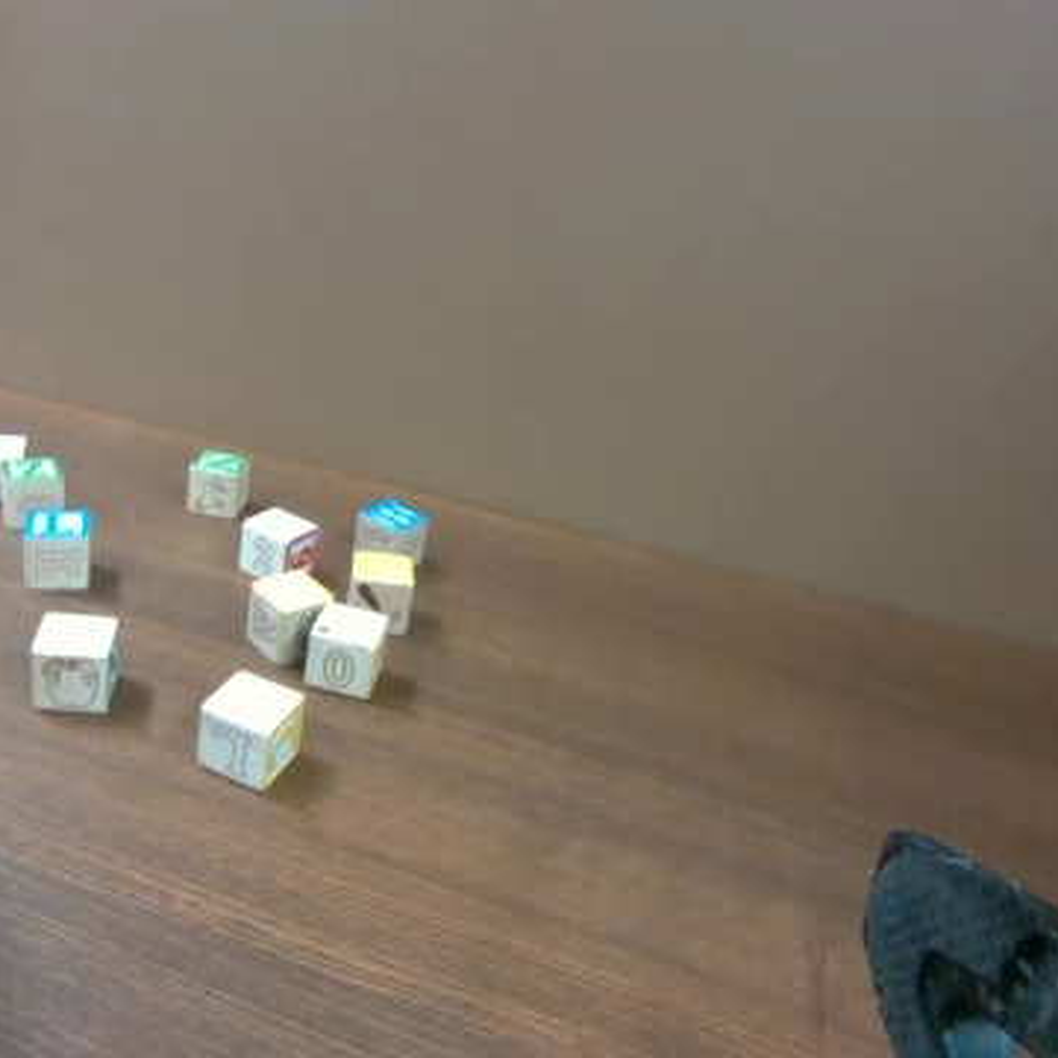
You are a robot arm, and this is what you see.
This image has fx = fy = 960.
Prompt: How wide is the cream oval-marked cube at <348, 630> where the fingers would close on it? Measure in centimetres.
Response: I'd estimate 3.3 cm.

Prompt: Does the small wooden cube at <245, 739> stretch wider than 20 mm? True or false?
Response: true

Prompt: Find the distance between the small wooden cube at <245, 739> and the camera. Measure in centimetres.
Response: 35.8 cm, roughly.

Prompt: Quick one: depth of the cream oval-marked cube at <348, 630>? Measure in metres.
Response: About 0.423 m.

